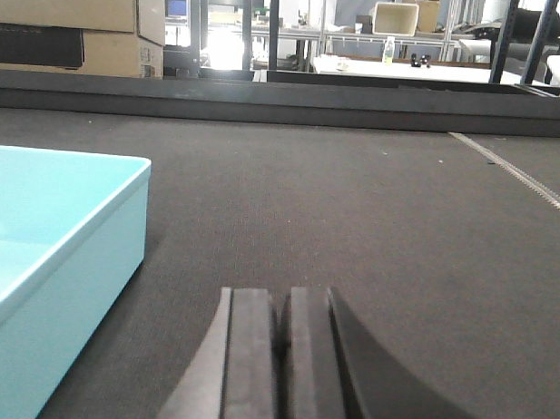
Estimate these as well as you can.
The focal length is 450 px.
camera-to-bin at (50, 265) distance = 26.5 centimeters
